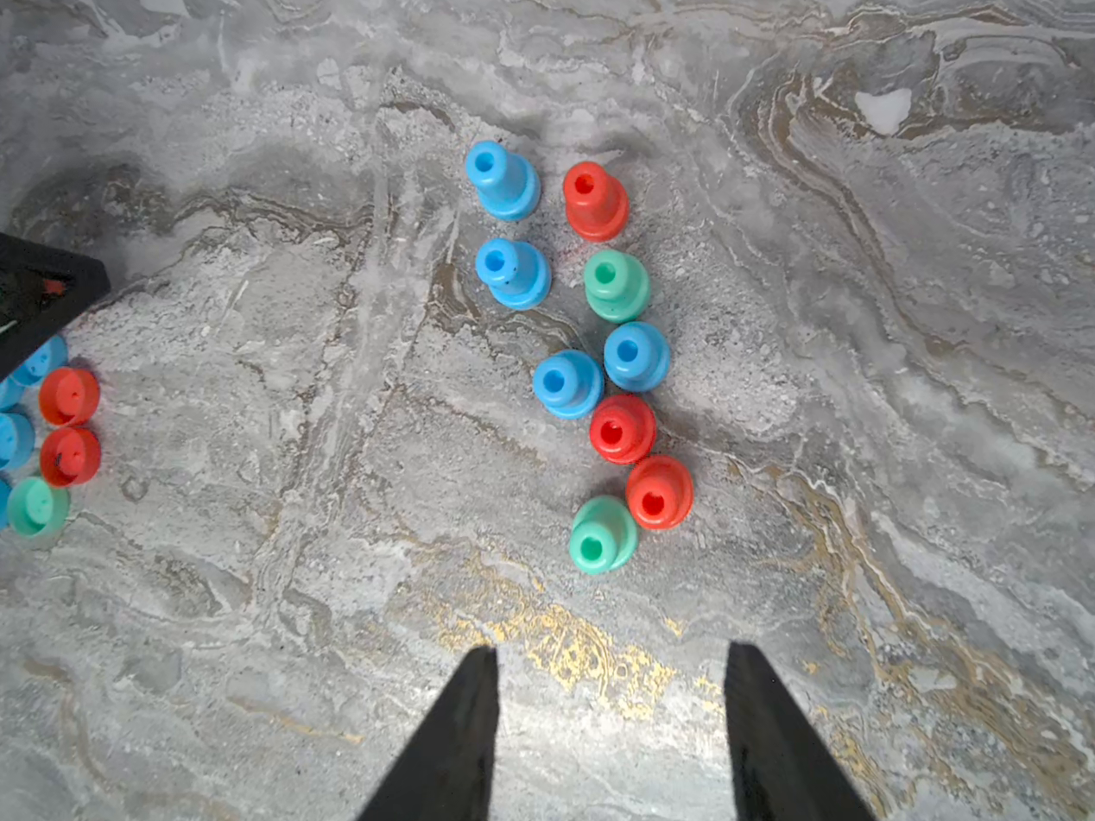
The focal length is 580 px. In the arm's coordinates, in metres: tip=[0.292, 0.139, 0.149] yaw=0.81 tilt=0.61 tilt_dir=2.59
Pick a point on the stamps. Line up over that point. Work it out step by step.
Stamps: at (622, 430)
Going straight down, the gripper lands at: (671, 536)
Error right in the picture ~ -0.016 m
Error up in the picture ~ 0.039 m
Picture right, in the arm's axes = (cos(yaw), sin(yaw)) = (cos(0.81), sin(0.81)) = (0.689, 0.724)
Picture up, in the arm's axes = (-sin(yaw), cos(yaw)) = (-0.724, 0.689)
Move = error right * picture right + error up * picture up = -0.016 * (0.689, 0.724) + 0.039 * (-0.724, 0.689) = (-0.039, 0.015) m
Target = tip + move = (0.292, 0.139) + (-0.039, 0.015) = (0.253, 0.154) m
Distance to move = sqrt((-0.039)**2 + 0.015**2) = 0.042 m
Already lined up (within 0.02 m)? 0.042 >= 0.02, so no
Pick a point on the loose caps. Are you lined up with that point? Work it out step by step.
Loose caps: at (4, 442)
Going straight down, the gripper lands at: (671, 536)
Error right in the picture ~ -0.328 m
Error up in the picture ~ 0.030 m
Picture right, in the arm's axes = (cos(yaw), sin(yaw)) = (cos(0.81), sin(0.81)) = (0.689, 0.724)
Picture up, in the arm's axes = (-sin(yaw), cos(yaw)) = (-0.724, 0.689)
Move = error right * picture right + error up * picture up = -0.328 * (0.689, 0.724) + 0.030 * (-0.724, 0.689) = (-0.248, -0.217) m
Target = tip + move = (0.292, 0.139) + (-0.248, -0.217) = (0.044, -0.078) m
Distance to move = sqrt((-0.248)**2 + (-0.217)**2) = 0.330 m
Lined up (within 0.02 m)? 0.330 >= 0.02, so no
